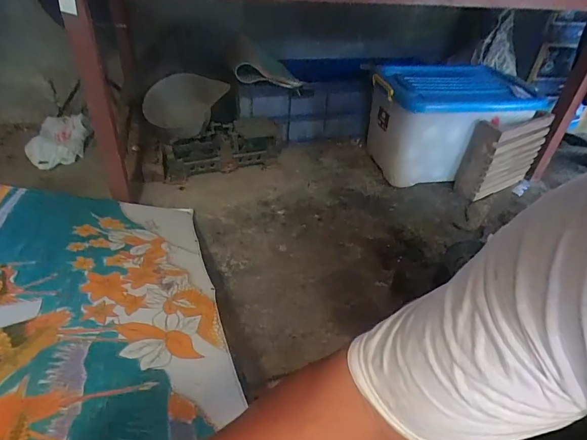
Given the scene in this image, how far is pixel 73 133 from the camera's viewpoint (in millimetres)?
1604

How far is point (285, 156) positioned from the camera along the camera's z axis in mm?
1605

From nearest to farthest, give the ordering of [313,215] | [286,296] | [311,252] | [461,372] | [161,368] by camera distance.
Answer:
[461,372] → [161,368] → [286,296] → [311,252] → [313,215]

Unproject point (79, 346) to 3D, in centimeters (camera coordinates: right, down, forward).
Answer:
(-36.3, 21.5, 65.6)

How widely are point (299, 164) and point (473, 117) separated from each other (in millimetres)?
665

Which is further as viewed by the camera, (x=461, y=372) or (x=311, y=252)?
(x=311, y=252)

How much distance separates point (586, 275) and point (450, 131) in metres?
1.29

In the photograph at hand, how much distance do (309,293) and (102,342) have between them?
550mm

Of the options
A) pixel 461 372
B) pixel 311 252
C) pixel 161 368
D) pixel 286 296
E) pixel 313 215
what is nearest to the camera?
pixel 461 372

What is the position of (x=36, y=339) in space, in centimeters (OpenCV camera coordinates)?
(-42.8, 19.9, 64.1)

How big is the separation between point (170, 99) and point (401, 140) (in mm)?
820

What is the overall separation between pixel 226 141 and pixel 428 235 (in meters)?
0.82

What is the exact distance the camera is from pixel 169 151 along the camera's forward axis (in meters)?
1.39

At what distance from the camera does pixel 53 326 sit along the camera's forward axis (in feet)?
2.21

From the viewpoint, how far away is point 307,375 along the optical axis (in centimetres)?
35.9

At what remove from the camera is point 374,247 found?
1.23 m

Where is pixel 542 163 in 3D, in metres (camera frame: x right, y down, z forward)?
(0.963, -0.218, 1.491)

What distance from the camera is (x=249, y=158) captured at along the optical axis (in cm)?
151.1

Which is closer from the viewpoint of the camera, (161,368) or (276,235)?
(161,368)

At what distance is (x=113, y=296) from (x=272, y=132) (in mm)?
1007

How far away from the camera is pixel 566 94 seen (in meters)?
1.30

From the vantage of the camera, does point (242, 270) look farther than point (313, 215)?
No

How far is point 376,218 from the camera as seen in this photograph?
4.477 feet
